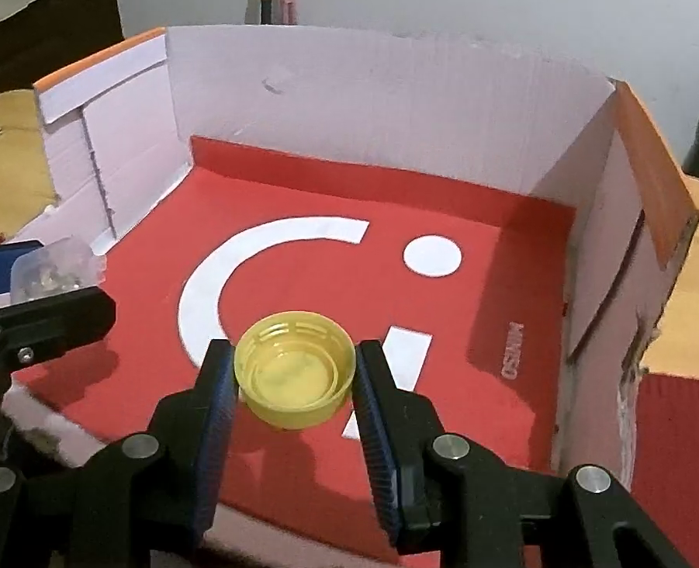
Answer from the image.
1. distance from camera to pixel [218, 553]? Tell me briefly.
It's 14.3 cm away.
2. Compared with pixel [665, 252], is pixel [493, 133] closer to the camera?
No
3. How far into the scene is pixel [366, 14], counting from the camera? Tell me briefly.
It's about 128.1 cm away.
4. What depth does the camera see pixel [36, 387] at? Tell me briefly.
Roughly 19.0 cm from the viewpoint.
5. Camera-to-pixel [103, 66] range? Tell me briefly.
22.1 cm or so.
